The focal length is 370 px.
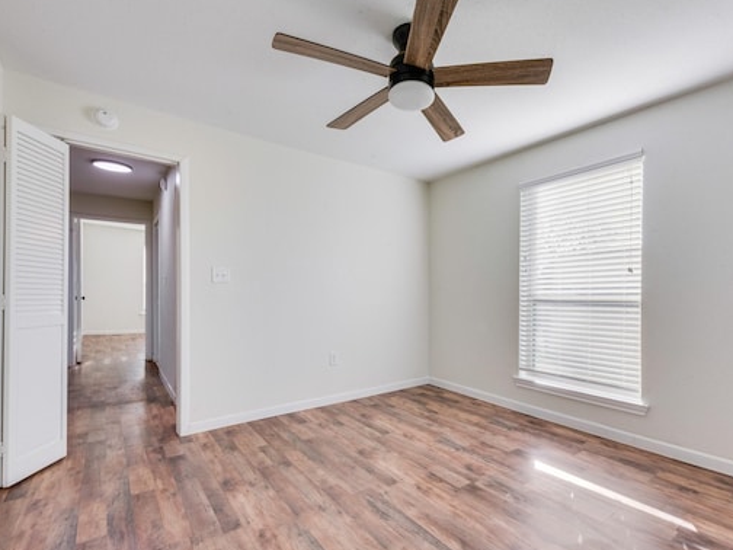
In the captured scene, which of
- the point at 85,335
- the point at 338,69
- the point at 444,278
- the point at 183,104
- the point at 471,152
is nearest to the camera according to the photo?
the point at 338,69

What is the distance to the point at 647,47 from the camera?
1855mm

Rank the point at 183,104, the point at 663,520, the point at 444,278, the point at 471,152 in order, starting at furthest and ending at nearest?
the point at 444,278, the point at 471,152, the point at 183,104, the point at 663,520

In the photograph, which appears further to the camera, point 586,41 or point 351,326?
point 351,326

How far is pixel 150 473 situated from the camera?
235cm

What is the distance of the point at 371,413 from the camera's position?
333 centimetres

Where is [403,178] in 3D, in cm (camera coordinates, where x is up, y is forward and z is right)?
(109, 426, 45)

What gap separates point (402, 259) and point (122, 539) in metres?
3.22

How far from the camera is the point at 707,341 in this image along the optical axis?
213cm

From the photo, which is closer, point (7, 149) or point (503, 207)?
point (7, 149)

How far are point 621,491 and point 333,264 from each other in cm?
286

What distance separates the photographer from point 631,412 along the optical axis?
8.02ft

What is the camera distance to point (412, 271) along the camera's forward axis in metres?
4.31

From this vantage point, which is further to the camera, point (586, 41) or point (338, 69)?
point (338, 69)

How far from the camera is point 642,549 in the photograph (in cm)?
145

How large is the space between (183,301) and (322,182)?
1.62 m

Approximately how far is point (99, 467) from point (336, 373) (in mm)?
1883

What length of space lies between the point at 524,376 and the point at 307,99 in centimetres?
286

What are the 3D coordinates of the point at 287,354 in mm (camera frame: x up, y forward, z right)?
(-732, 3465, -701)

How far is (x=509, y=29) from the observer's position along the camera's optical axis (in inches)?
71.6

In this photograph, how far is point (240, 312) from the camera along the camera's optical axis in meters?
3.26

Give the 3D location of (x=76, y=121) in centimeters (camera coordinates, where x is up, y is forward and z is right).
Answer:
(99, 268, -187)

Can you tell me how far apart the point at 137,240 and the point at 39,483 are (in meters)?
8.51
